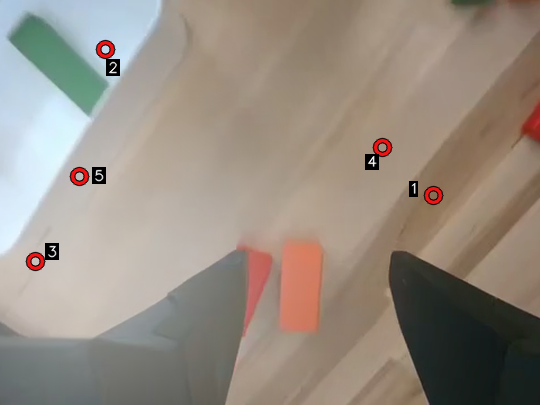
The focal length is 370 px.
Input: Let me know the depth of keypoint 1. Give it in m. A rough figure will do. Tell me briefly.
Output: Maybe 0.27 meters.
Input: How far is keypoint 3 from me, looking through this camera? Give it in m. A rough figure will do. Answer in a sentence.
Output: I'd say 0.30 meters.
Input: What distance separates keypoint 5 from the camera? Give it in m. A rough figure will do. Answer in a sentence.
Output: It's roughly 0.23 meters from the lens.
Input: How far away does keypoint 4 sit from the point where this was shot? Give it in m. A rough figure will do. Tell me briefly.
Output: Around 0.26 meters.
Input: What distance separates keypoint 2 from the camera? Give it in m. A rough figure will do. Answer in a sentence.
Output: It's about 0.27 meters away.
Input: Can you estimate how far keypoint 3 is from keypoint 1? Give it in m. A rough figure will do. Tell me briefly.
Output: Somewhere around 0.32 meters.
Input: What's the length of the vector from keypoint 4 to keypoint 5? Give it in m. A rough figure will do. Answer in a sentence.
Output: It comes to 0.20 meters.
